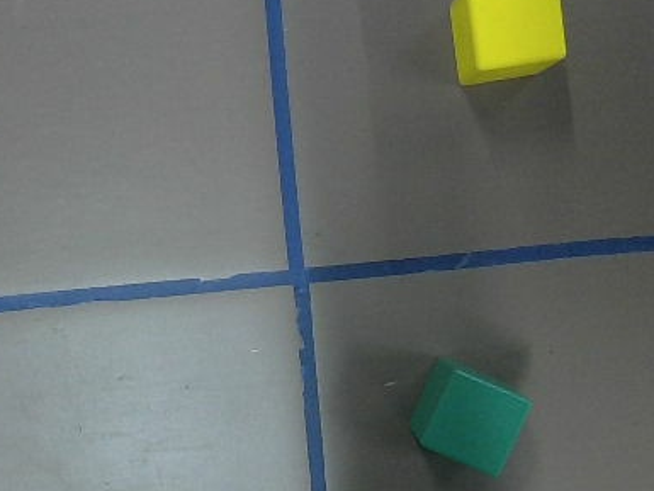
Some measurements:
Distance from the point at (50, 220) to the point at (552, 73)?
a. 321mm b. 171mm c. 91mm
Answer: a.
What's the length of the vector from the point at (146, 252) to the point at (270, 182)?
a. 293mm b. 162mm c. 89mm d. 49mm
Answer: c.
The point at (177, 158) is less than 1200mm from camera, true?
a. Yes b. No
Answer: a.
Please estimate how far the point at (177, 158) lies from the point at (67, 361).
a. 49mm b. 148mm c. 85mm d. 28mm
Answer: b.
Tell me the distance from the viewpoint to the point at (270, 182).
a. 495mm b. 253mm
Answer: a.
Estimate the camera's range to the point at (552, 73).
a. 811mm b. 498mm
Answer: b.
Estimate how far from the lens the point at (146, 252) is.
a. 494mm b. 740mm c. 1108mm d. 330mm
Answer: a.
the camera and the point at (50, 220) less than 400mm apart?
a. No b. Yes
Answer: a.
